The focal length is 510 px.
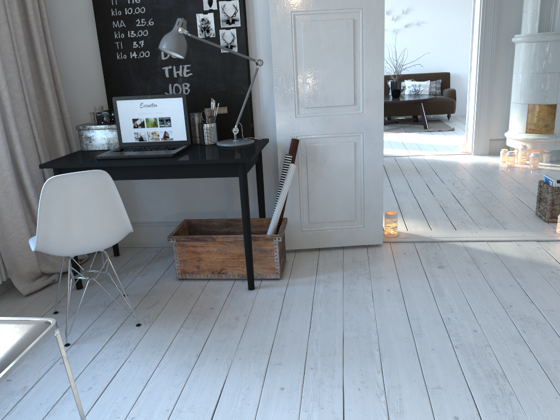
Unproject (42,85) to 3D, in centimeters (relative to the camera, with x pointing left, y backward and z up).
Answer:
(143, -306, 75)

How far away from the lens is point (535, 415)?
175cm

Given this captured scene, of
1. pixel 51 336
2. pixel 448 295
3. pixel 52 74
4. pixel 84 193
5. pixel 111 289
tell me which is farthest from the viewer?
pixel 52 74

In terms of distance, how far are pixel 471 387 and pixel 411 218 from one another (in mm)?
2102

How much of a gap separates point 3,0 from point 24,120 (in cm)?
65

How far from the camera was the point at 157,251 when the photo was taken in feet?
11.5

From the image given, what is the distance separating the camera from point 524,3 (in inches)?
212

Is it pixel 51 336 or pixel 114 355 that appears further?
pixel 51 336

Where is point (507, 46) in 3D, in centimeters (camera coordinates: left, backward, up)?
(-258, -576, 185)

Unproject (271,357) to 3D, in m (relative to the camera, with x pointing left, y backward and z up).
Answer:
(0.04, -2.18, -0.64)

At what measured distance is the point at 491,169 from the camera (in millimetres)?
5318

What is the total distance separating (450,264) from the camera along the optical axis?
9.91 feet

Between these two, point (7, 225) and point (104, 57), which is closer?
point (7, 225)

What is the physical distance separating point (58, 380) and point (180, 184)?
65.4 inches

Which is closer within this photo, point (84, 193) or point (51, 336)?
point (84, 193)

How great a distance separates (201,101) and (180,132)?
0.36m

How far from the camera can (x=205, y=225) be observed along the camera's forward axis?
321 cm

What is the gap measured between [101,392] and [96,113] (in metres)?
1.78

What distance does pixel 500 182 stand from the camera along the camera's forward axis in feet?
15.8

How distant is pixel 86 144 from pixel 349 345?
77.9 inches

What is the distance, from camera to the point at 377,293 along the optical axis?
2.71m

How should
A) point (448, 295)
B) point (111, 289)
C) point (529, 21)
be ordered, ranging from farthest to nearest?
point (529, 21), point (111, 289), point (448, 295)

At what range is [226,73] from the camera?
10.4ft
